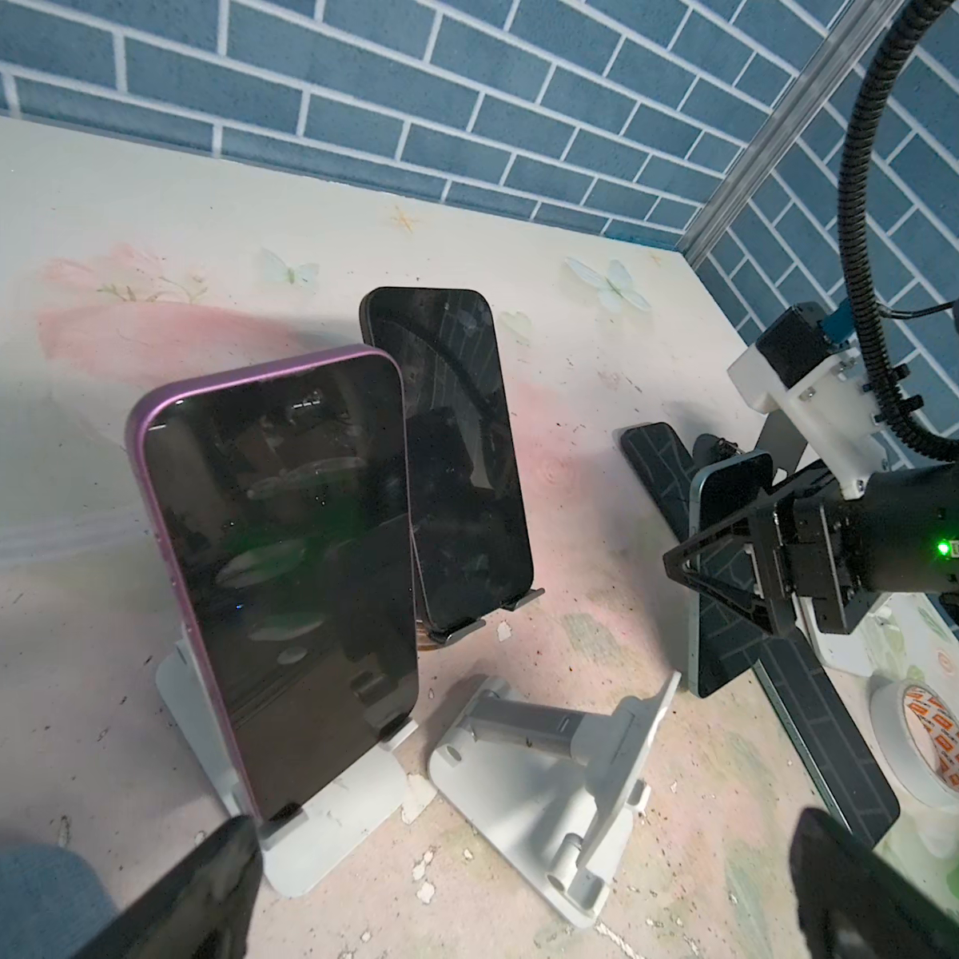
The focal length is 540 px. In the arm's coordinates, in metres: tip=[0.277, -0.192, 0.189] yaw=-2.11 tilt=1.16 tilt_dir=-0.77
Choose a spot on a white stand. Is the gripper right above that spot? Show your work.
White stand: at (571, 810)
Where the gripper would land: (312, 906)
Gap right in the image ~ 0.121 m
Gap up in the image ~ 0.041 m
Image right, in the arm's axes = (cos(yaw), sin(yaw)) = (cos(-2.11), sin(-2.11)) = (-0.513, -0.858)
Image up, in the arm's axes = (-sin(yaw), cos(yaw)) = (0.858, -0.513)
Move = gap right * image right + gap up * image up = 0.121 * (-0.513, -0.858) + 0.041 * (0.858, -0.513) = (-0.027, -0.125) m
Target = tip + move = (0.277, -0.192) + (-0.027, -0.125) = (0.250, -0.317) m
Distance to move = sqrt((-0.027)**2 + (-0.125)**2) = 0.128 m
Lined up (within 0.02 m)? 0.128 >= 0.02, so no
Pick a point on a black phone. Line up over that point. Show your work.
Black phone: at (433, 328)
Where the gripper would land: (312, 906)
Gap right in the image ~ -0.013 m (measured parallel to the ground, though from here the point appears right of the landing spot)
Gap up in the image ~ 0.202 m
Image right, in the arm's axes = (cos(yaw), sin(yaw)) = (cos(-2.11), sin(-2.11)) = (-0.513, -0.858)
Image up, in the arm's axes = (-sin(yaw), cos(yaw)) = (0.858, -0.513)
Move = gap right * image right + gap up * image up = -0.013 * (-0.513, -0.858) + 0.202 * (0.858, -0.513) = (0.180, -0.092) m
Target = tip + move = (0.277, -0.192) + (0.180, -0.092) = (0.457, -0.284) m
Distance to move = sqrt(0.180**2 + (-0.092)**2) = 0.202 m
Lined up before moving (within 0.02 m)? 0.202 >= 0.02, so no
